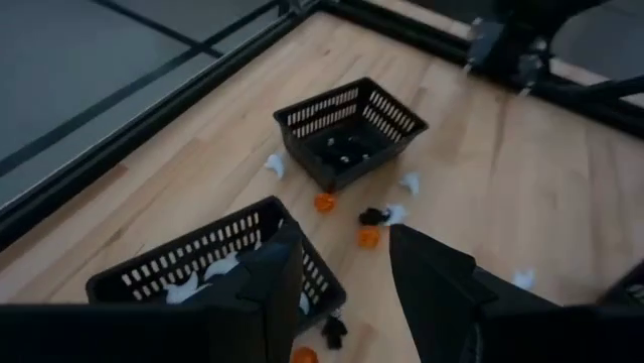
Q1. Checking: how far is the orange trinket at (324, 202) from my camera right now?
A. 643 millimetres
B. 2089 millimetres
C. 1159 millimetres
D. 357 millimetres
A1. D

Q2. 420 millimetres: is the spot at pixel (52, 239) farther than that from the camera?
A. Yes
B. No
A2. B

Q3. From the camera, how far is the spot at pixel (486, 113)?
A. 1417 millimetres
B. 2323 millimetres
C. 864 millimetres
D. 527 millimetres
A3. D

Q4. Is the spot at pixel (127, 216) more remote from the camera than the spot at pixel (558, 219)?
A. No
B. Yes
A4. A

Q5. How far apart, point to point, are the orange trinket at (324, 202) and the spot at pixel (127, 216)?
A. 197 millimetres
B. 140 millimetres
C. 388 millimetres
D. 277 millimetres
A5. A

